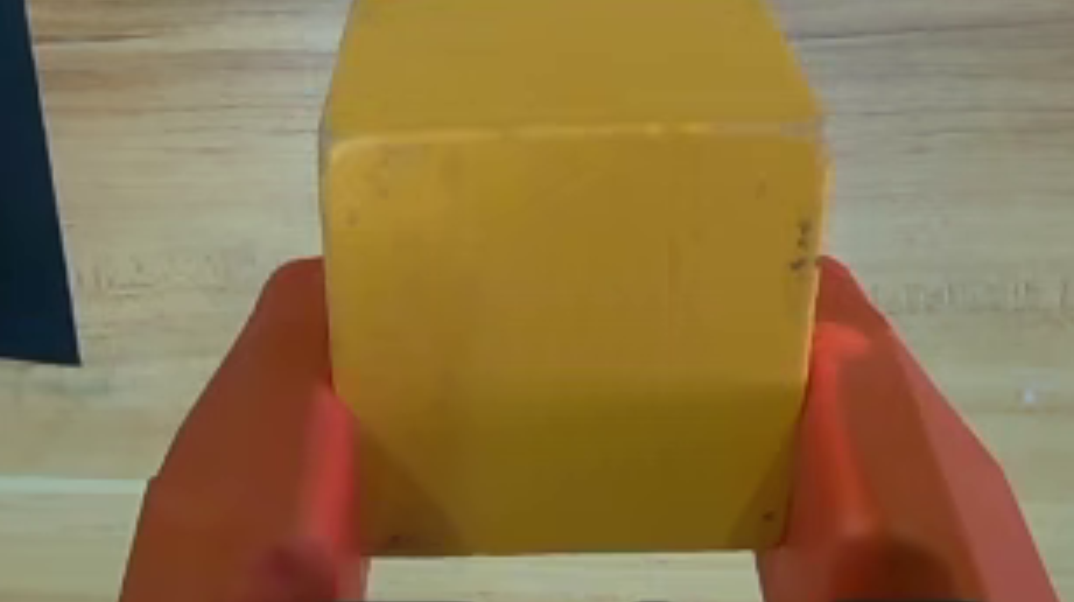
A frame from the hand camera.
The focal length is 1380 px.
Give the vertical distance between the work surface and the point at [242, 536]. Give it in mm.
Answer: 155
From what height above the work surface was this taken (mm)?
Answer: 236
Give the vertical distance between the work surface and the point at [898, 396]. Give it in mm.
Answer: 136
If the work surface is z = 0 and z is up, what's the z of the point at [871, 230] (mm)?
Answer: 0
